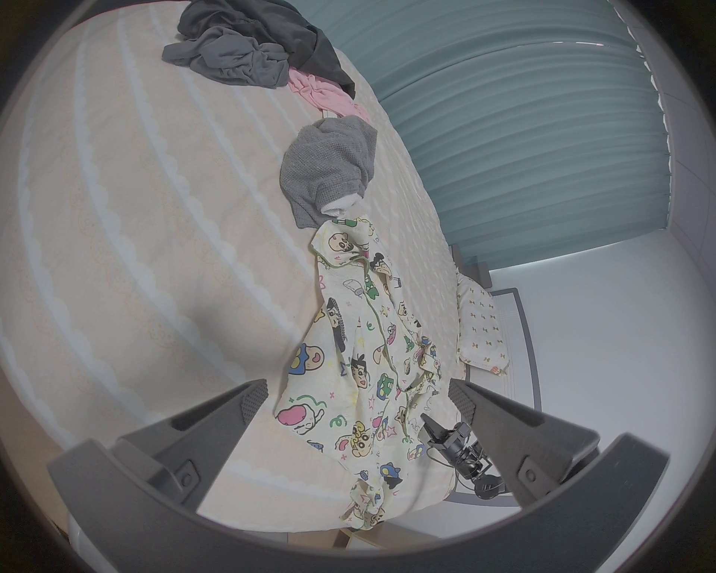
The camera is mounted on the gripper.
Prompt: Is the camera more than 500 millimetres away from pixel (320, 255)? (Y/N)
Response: N

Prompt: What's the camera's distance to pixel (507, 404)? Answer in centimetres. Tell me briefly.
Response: In camera coordinates, pixel (507, 404) has a depth of 5.1 centimetres.

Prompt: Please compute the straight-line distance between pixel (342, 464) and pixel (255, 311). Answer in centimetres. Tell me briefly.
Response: Pixel (342, 464) and pixel (255, 311) sit about 24.4 centimetres from each other.

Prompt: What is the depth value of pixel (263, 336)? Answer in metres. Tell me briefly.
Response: Pixel (263, 336) has a depth from the camera of 0.183 metres.

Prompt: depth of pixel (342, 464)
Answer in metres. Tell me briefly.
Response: The depth of pixel (342, 464) is 0.213 metres.

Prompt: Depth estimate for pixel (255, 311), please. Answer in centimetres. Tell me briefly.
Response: In this image, the depth of pixel (255, 311) is roughly 18.3 centimetres.

